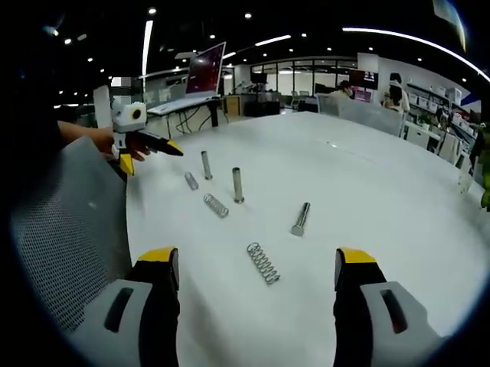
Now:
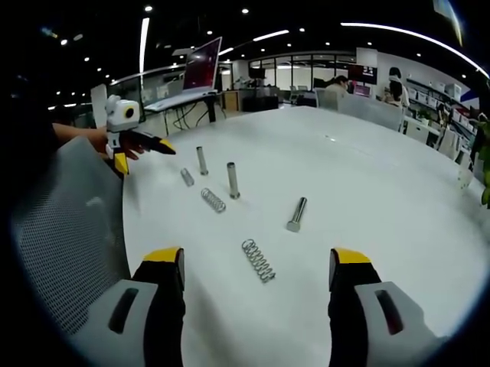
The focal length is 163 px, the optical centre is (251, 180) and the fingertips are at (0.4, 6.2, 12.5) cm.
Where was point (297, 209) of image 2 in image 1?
[301, 214]
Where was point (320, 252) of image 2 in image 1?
[323, 256]
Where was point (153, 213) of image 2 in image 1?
[157, 216]
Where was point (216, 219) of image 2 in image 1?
[219, 224]
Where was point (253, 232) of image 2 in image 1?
[257, 236]
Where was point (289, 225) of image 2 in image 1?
[293, 230]
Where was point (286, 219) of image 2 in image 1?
[291, 224]
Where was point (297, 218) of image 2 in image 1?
[301, 222]
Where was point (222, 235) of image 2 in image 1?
[226, 239]
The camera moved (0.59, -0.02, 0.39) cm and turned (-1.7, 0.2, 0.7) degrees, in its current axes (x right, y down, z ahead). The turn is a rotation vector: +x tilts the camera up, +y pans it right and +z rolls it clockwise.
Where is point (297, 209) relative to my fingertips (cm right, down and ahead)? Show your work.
In image 1: (301, 214)
Lens distortion: small
Corrected for the turn = (301, 214) rotated by (1.7, -0.2, -0.7) degrees = (300, 208)
Disparity in x = 300 - 297 = 3 px, too small to triangulate
Estimated depth ≈ 21.9 cm
Right of the camera ≈ 6.5 cm
Down from the camera ≈ 4.0 cm
Offset = (right, down, depth) - fingertips = (6.5, 4.0, 21.9) - (0.4, 6.2, 12.5) = (6.1, -2.2, 9.4) cm
Would the fingertips close on that exact spot? no
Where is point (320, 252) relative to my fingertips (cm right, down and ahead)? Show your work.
In image 1: (323, 256)
Lens distortion: too large to triangulate
Estimated depth ≈ 16.3 cm
Right of the camera ≈ 8.0 cm
Down from the camera ≈ 8.3 cm
Offset = (right, down, depth) - fingertips = (8.0, 8.3, 16.3) - (0.4, 6.2, 12.5) = (7.6, 2.1, 3.8) cm
Would the fingertips close on that exact spot? no
